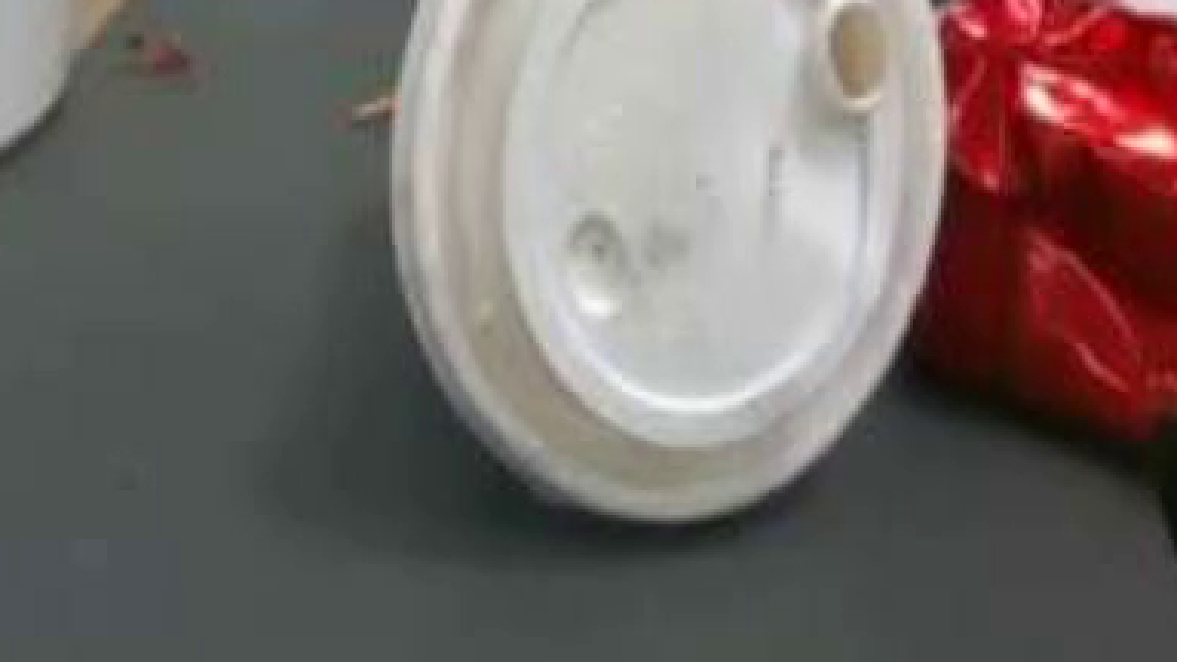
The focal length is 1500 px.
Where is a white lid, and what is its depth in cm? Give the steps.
Position in the image: (672, 65)
Edges: (397, 98), (940, 194)
Apparent size = √((940 - 397)² + (194 - 98)²) = 551 px
Physical size ≈ 8.7 cm
Distance from the camera = focal length · physical size / apparent size = 1500 · 8.7 / 551 = 23.7 cm
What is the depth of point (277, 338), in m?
0.316
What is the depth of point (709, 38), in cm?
22.2
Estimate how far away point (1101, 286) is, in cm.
25.3
